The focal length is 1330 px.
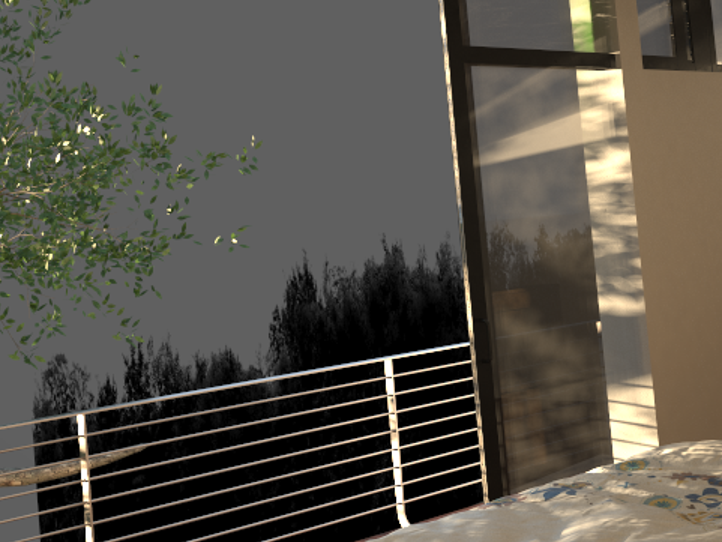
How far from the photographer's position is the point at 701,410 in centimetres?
605

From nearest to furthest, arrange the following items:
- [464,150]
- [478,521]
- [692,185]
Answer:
[478,521] < [464,150] < [692,185]

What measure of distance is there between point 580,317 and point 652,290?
19.2 inches

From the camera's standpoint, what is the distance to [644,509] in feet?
11.2

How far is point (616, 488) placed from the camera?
148 inches

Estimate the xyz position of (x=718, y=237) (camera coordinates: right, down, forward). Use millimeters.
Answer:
(1665, -158, 6220)

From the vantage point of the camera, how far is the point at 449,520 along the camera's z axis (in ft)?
11.7

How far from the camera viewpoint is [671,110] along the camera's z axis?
6008mm

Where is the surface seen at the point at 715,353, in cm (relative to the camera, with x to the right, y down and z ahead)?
(162, 37, 615)

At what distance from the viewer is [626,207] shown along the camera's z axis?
5785 millimetres

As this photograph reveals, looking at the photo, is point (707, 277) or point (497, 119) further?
point (707, 277)

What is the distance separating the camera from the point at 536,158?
17.6 feet

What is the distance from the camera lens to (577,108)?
558 cm

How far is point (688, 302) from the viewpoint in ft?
19.7

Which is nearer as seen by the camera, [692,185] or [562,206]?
[562,206]

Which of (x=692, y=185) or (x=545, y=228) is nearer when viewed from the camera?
(x=545, y=228)

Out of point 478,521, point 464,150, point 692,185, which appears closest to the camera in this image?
point 478,521

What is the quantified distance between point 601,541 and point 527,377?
212 centimetres

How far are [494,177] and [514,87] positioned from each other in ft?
1.30

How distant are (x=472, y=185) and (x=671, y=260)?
1.32 metres

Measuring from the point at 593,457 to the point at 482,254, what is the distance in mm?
1044

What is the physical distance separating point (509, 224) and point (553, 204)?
29 centimetres

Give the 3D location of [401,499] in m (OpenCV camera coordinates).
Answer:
(0.18, 1.05, 6.25)
